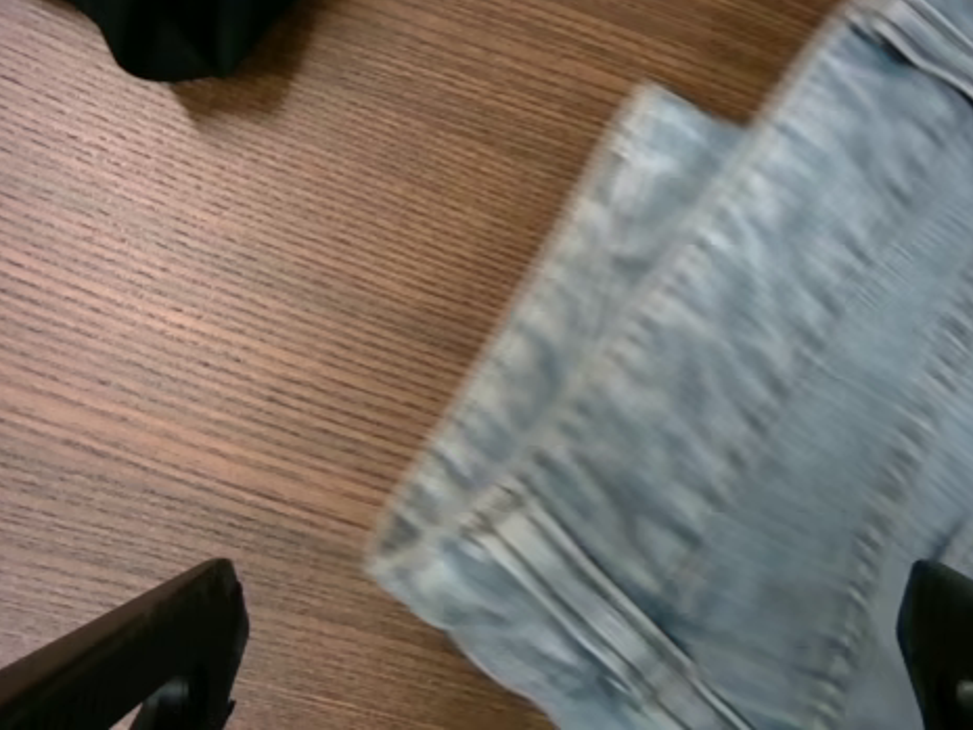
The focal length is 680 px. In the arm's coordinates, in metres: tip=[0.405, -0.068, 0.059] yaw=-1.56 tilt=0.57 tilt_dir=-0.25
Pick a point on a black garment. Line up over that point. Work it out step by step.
Black garment: pixel (185, 26)
Going straight down, the gripper lands at: (525, 521)
Error right in the image: about -0.075 m
Error up in the image: about 0.105 m
Image right, in the arm's axes = (cos(yaw), sin(yaw)) = (cos(-1.56), sin(-1.56)) = (0.011, -1.000)
Image up, in the arm's axes = (-sin(yaw), cos(yaw)) = (1.000, 0.011)
Move = error right * image right + error up * image up = -0.075 * (0.011, -1.000) + 0.105 * (1.000, 0.011) = (0.104, 0.076) m
New position = tip + move = (0.405, -0.068) + (0.104, 0.076) = (0.509, 0.008) m
Distance to move = sqrt(0.104^2 + 0.076^2) = 0.129 m
Already lined up (within 0.02 m)? 0.129 >= 0.02, so no
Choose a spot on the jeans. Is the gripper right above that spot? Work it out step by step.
Jeans: pixel (863, 356)
Going straight down, the gripper lands at: (525, 521)
Error right in the image: about 0.090 m
Error up in the image: about 0.042 m
Image right, in the arm's axes = (cos(yaw), sin(yaw)) = (cos(-1.56), sin(-1.56)) = (0.011, -1.000)
Image up, in the arm's axes = (-sin(yaw), cos(yaw)) = (1.000, 0.011)
Move = error right * image right + error up * image up = 0.090 * (0.011, -1.000) + 0.042 * (1.000, 0.011) = (0.043, -0.090) m
New position = tip + move = (0.405, -0.068) + (0.043, -0.090) = (0.448, -0.158) m
Distance to move = sqrt(0.043^2 + (-0.090)^2) = 0.100 m
Lined up (within 0.02 m)? 0.100 >= 0.02, so no
